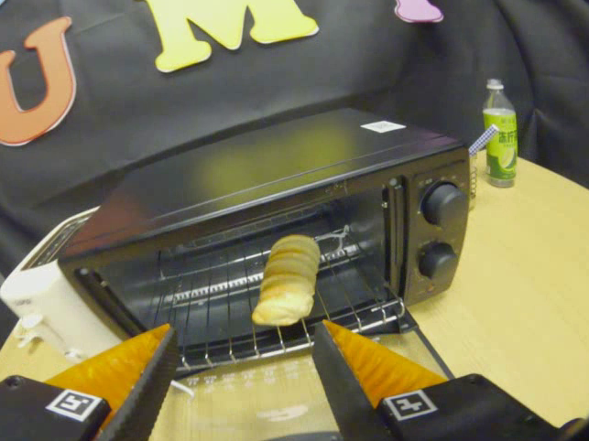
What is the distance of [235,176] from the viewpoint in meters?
0.234

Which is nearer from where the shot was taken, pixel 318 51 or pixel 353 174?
pixel 353 174

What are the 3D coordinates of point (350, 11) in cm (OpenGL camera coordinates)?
(15.5, 54.3, -49.6)

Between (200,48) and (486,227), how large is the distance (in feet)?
2.083

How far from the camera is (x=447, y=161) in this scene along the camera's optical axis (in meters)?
0.199

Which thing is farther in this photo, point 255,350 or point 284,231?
point 284,231

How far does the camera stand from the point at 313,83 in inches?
21.98

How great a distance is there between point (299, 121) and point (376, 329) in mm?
314

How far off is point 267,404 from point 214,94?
1.926ft

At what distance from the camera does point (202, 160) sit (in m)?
0.311

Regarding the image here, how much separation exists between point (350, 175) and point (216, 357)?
21.8 cm

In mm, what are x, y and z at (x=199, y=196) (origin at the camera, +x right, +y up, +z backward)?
(-70, 21, -210)

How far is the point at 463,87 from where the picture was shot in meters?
0.631

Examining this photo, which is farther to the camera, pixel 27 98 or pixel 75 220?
pixel 27 98

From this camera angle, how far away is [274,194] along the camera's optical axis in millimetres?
186

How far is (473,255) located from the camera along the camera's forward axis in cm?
33.5

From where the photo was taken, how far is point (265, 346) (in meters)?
0.248

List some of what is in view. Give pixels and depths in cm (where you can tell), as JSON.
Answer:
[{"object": "green-labelled bottle", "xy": [499, 135]}, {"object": "wire rack", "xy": [223, 311]}, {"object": "white appliance", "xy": [49, 303], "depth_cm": 20.0}, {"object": "black toaster oven", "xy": [279, 183], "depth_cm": 20.0}]
